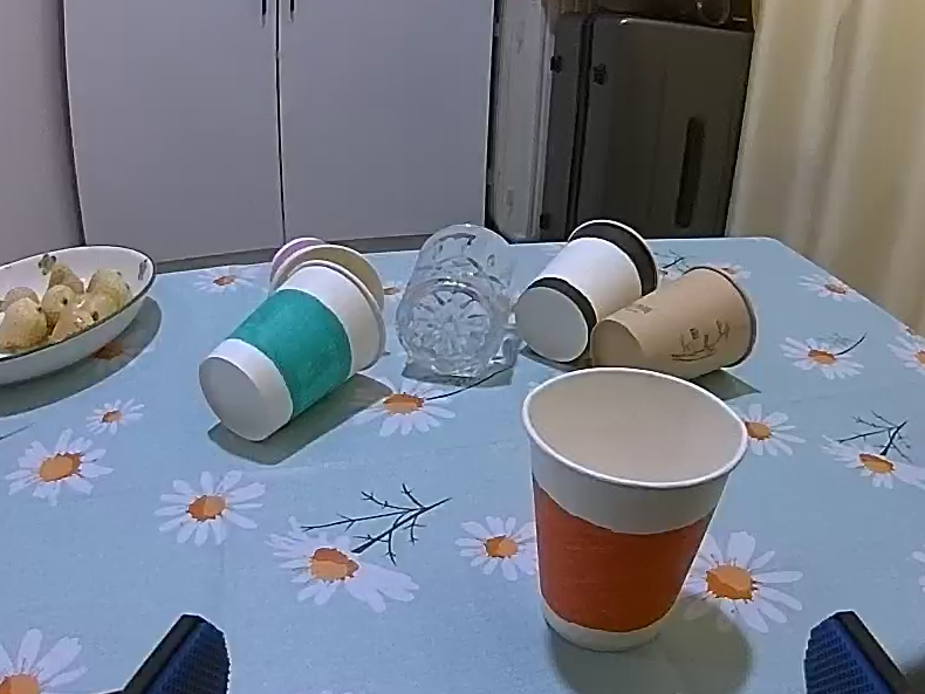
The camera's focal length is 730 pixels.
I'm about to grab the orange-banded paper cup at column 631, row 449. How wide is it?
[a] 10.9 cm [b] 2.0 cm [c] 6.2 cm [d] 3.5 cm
[c] 6.2 cm

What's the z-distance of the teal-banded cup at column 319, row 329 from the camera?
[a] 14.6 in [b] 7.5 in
[a] 14.6 in

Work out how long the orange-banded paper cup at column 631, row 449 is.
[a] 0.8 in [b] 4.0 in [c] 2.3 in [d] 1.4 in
[b] 4.0 in

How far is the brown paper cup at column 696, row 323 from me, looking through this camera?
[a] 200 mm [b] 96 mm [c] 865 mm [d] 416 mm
[d] 416 mm

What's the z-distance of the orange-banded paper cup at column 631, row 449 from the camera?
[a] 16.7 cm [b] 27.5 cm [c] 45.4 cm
[b] 27.5 cm

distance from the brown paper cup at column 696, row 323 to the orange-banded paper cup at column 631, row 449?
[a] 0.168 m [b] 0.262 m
[a] 0.168 m

